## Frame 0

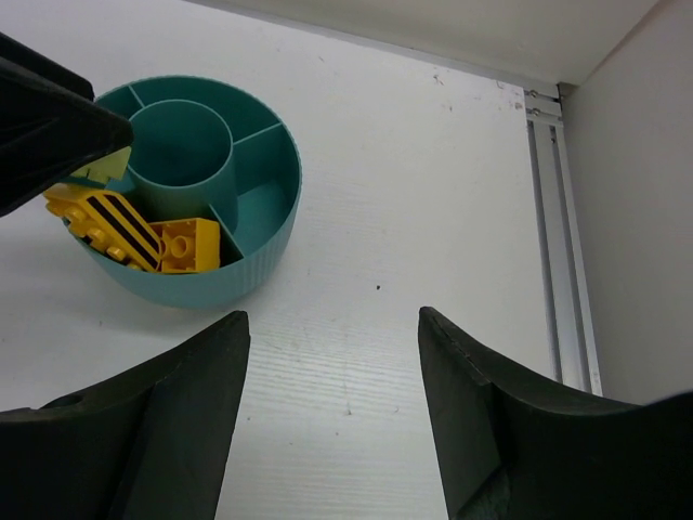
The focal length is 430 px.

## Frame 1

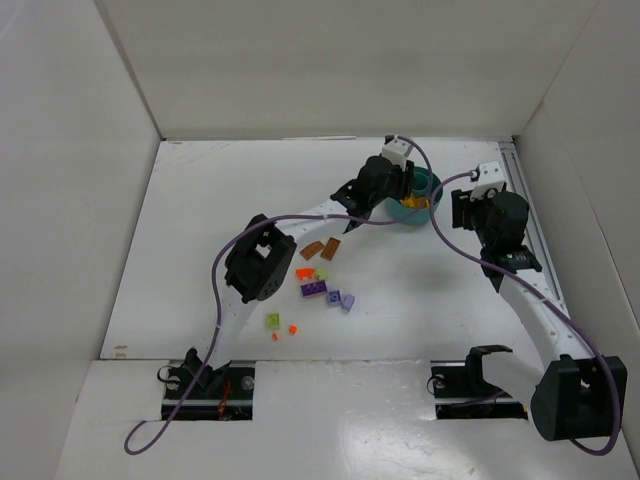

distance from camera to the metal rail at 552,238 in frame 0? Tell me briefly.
44.7 centimeters, roughly.
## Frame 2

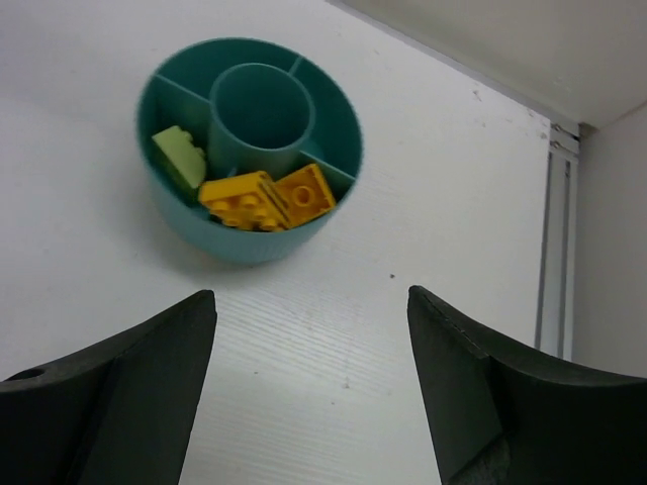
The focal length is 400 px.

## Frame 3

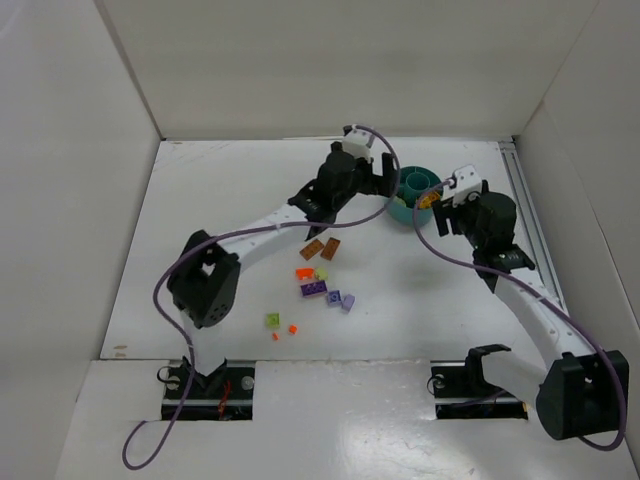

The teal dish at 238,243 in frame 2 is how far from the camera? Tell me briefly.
25.8 centimeters, roughly.
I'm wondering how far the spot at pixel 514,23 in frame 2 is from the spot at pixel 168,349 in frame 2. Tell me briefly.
52.0 centimeters or so.
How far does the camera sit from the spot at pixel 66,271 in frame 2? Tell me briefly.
Approximately 28.8 centimeters.
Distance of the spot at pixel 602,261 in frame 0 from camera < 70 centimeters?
yes
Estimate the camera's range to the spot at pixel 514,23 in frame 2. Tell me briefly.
45.6 centimeters or so.
